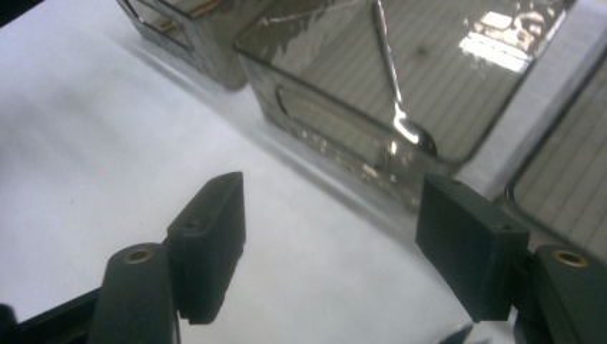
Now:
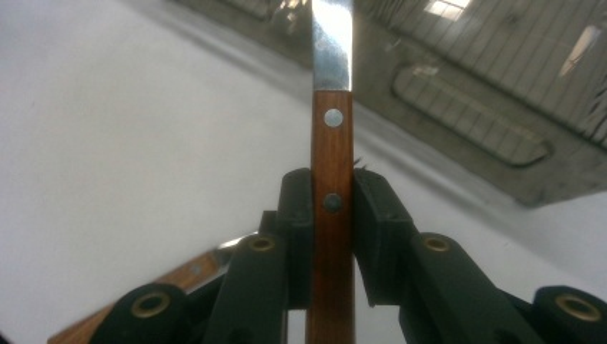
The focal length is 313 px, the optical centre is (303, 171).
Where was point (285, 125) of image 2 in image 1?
[390, 277]
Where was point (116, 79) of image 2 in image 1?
hidden
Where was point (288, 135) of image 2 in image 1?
[393, 291]
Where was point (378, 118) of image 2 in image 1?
hidden
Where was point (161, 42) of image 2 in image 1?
[262, 167]
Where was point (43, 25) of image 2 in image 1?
[158, 143]
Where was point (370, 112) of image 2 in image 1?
hidden
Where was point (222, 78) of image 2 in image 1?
[322, 213]
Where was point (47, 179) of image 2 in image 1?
hidden
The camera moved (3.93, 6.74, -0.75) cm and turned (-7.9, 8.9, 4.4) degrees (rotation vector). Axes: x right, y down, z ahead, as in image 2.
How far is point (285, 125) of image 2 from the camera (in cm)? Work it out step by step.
Match in image 1: (390, 277)
Lens distortion: small
With the camera's turn undone = (390, 277) rotated by (7.9, -8.9, -4.4) degrees = (343, 224)
Parallax in y = 224 - 125 = 99 px
Pixels from centre = 224 - 171 = 53 px
Depth = (focal length × move down - pixels from centre × move ahead) / parallax = (313 × 6.74 - 53 × (-0.75)) / 99 = (2109.62 - (-39.75)) / 99 = 2149.37 / 99 = 21.7 cm
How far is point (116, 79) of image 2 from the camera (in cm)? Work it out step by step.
Match in image 1: hidden, so can't triangulate
Depth by eye ≈ 22.8 cm
